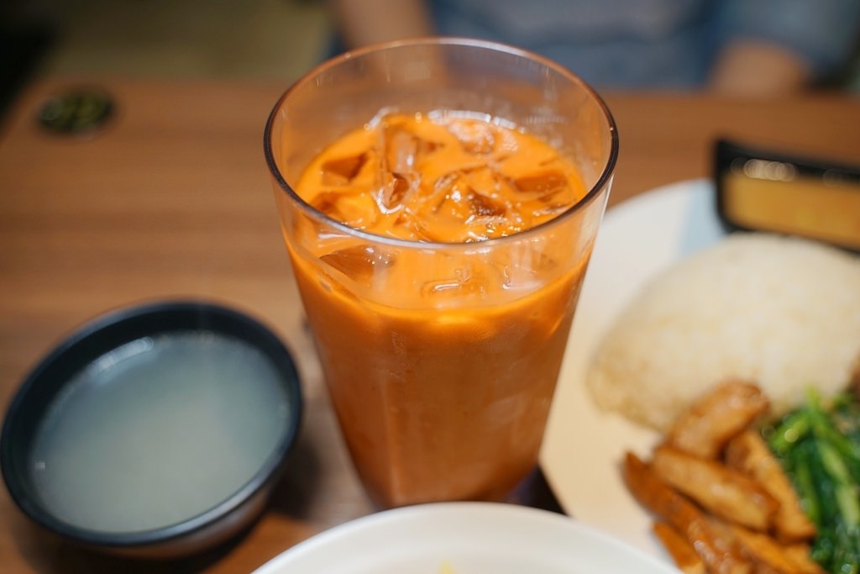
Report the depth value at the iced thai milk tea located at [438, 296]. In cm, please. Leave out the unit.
26.8

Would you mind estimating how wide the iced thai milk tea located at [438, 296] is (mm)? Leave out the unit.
72

